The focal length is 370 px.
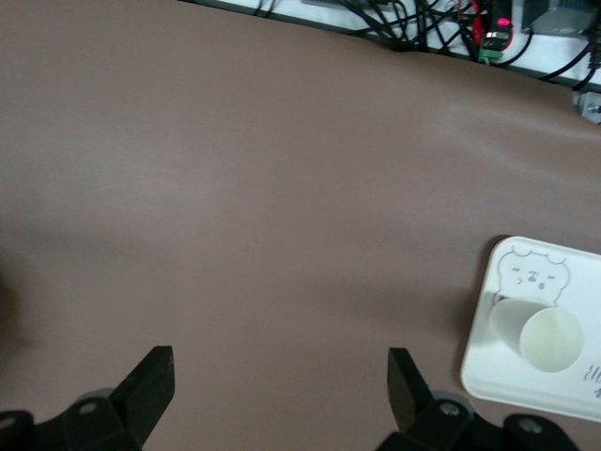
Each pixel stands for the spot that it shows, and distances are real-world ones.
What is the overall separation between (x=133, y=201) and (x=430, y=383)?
1.488 feet

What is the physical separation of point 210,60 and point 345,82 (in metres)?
0.17

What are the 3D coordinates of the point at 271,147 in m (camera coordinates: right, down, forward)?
(-0.040, -0.103, 0.456)

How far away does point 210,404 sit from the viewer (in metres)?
0.47

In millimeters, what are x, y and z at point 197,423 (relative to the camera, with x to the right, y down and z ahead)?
(-138, 253, 472)

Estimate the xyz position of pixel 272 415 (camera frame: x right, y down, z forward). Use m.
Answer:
(-0.040, 0.245, 0.477)

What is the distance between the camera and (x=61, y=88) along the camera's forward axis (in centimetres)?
43.8

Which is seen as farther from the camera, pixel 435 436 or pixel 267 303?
pixel 267 303

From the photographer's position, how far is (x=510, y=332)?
0.43 meters

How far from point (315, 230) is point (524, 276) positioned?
285 millimetres

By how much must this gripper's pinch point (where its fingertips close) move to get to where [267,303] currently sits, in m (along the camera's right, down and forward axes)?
(-0.036, 0.033, 0.303)

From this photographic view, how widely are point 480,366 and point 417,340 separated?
9.2cm

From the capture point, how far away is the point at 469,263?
1.571 ft

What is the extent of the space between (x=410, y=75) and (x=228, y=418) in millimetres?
502

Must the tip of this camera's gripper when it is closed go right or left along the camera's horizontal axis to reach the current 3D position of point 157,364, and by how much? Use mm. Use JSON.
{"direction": "left", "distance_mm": 44}

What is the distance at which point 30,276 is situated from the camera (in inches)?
17.72

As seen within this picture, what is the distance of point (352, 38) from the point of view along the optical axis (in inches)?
17.87

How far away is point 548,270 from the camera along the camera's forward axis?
0.48 m

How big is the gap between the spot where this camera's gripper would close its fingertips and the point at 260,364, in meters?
0.33

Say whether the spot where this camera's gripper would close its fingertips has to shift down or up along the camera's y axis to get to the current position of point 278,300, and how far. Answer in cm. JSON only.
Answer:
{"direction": "down", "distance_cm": 2.9}

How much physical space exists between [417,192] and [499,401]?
0.31 m

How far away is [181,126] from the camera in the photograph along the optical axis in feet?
1.47

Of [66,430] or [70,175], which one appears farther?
[70,175]

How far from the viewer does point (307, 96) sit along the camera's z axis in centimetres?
45.5

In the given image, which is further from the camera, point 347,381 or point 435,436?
point 347,381
